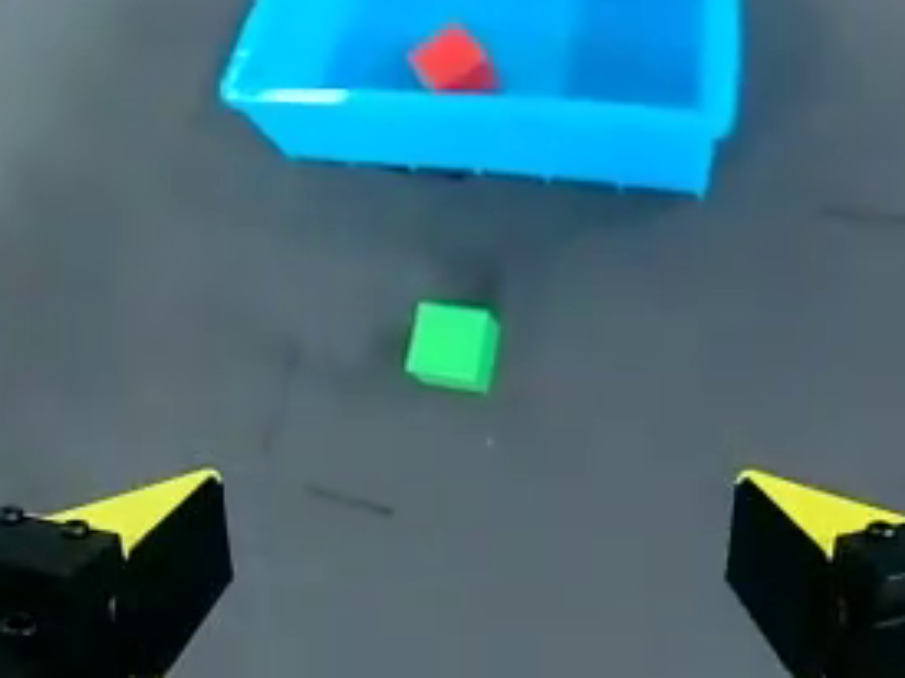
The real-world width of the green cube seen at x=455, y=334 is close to 34 millimetres.
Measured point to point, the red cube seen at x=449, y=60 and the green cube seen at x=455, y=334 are 134 millimetres apart.
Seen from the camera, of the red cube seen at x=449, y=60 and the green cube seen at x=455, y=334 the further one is the red cube.
